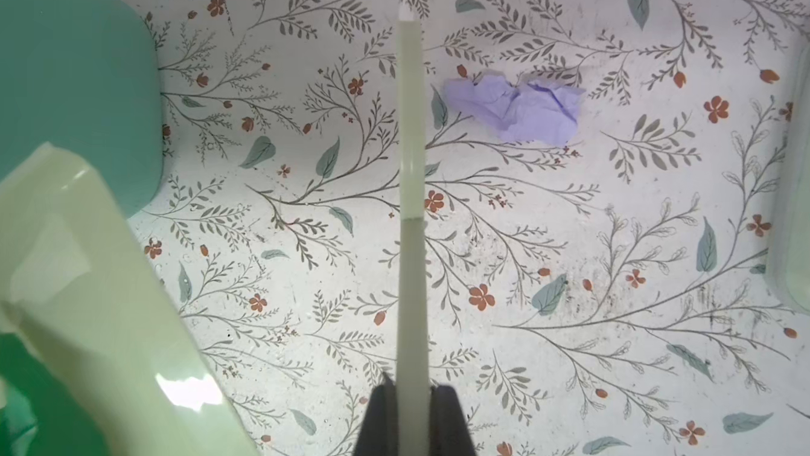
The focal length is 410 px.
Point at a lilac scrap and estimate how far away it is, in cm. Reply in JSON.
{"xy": [518, 109], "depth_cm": 28.9}
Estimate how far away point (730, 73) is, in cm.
28.3
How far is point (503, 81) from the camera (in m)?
0.302
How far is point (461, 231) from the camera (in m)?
0.307
